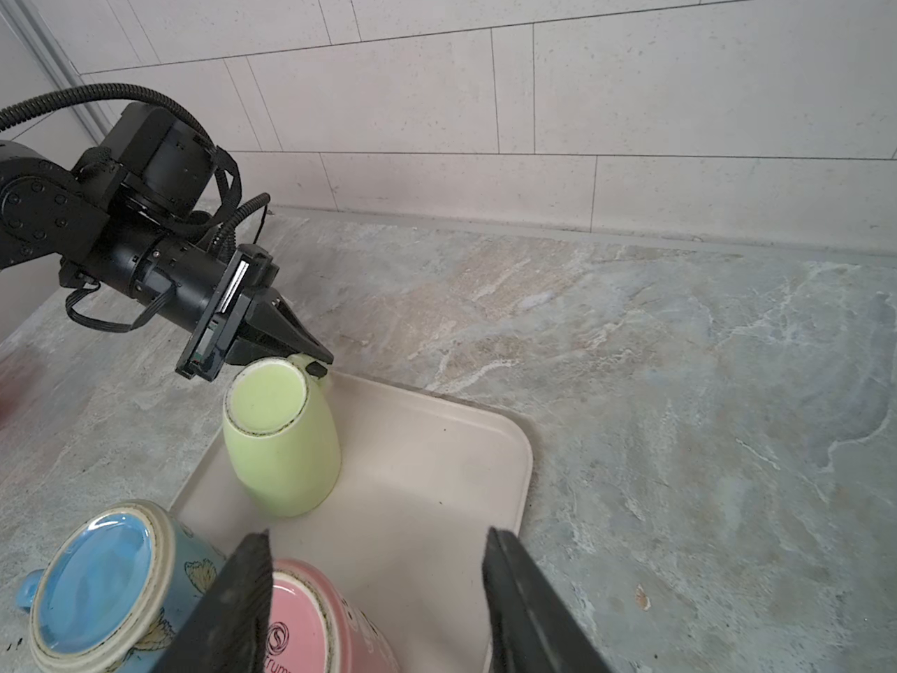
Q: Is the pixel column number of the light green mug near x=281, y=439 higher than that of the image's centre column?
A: No.
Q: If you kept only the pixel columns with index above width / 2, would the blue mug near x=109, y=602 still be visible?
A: No.
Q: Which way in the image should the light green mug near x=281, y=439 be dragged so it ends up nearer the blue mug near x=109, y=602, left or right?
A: Left.
